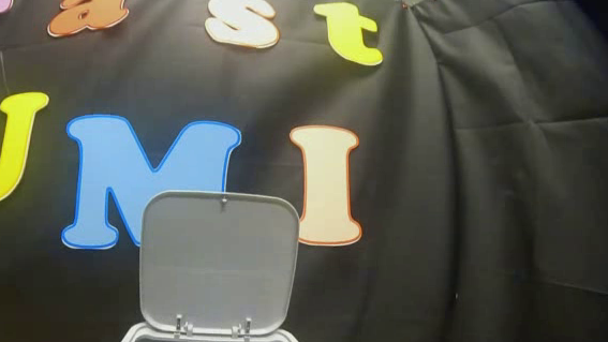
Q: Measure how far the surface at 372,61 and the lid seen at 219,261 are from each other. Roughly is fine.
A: 75 cm or so.
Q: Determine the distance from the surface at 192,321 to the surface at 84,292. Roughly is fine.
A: They're about 32 cm apart.
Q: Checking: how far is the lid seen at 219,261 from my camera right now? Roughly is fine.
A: That's 39 cm.
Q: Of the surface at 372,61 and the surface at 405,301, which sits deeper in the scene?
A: I think the surface at 372,61.
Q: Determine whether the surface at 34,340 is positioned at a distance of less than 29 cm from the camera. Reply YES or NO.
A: NO
